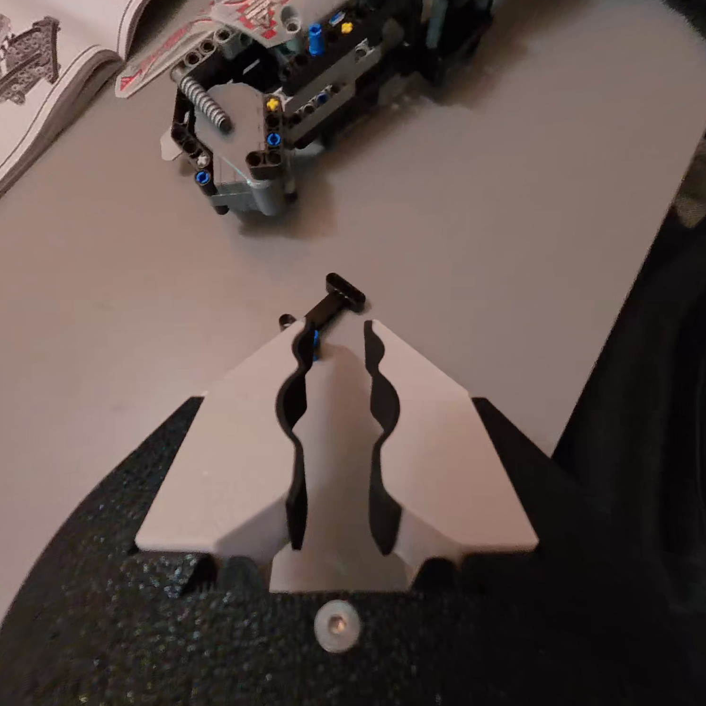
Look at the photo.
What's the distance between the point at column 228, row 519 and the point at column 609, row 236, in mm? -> 229mm.
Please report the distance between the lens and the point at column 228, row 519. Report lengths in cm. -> 6.6cm.
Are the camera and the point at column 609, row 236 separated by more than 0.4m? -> No.
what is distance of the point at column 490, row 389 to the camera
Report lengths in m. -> 0.186m.
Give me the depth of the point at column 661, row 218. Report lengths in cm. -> 21.0cm.
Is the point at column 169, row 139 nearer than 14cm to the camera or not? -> No.
